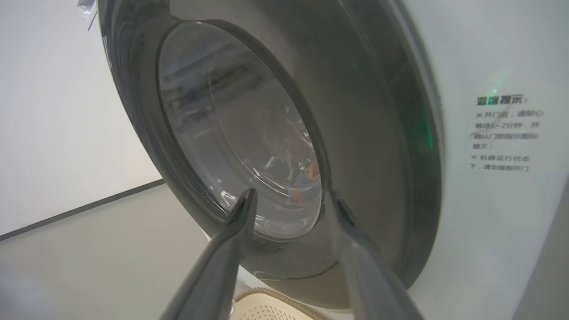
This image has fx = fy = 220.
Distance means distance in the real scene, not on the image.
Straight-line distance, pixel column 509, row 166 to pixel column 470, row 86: 50 mm.
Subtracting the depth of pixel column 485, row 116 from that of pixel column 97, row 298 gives 600 mm.
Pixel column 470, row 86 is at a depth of 111 mm.
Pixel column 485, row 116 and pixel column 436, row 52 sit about 43 mm from each other.
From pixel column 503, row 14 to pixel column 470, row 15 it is 13 mm.
